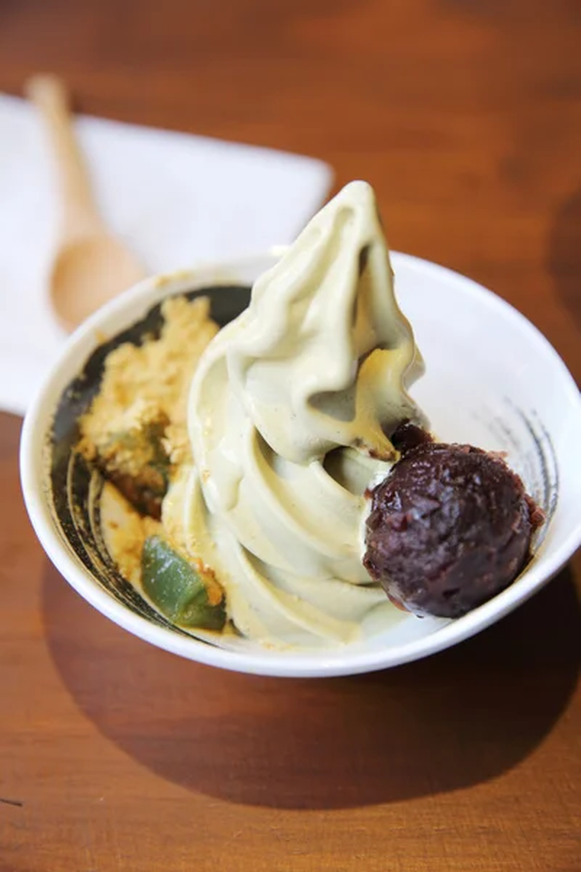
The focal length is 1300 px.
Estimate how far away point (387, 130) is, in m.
0.446
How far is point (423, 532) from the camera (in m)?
0.266
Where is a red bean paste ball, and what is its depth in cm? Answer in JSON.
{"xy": [448, 528], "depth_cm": 26.4}
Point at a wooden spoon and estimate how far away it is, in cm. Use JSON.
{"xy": [79, 221], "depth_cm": 40.2}
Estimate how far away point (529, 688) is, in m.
0.301
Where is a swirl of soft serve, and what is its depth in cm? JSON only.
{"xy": [299, 435], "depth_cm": 28.0}
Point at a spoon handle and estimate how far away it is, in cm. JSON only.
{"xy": [66, 156], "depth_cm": 42.7}
